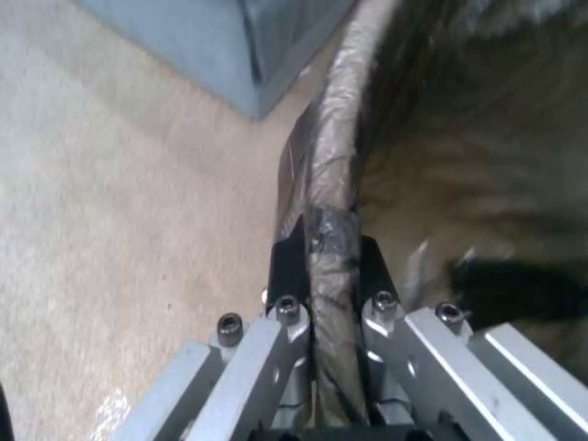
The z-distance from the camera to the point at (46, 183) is 0.429 metres.
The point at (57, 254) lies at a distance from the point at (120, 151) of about 0.141 metres.
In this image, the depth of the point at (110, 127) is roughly 0.476 metres.
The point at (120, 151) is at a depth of 0.457 metres.
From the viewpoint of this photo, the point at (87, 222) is 0.403 metres away.
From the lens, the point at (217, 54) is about 0.435 metres away.
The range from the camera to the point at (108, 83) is 0.516 metres.
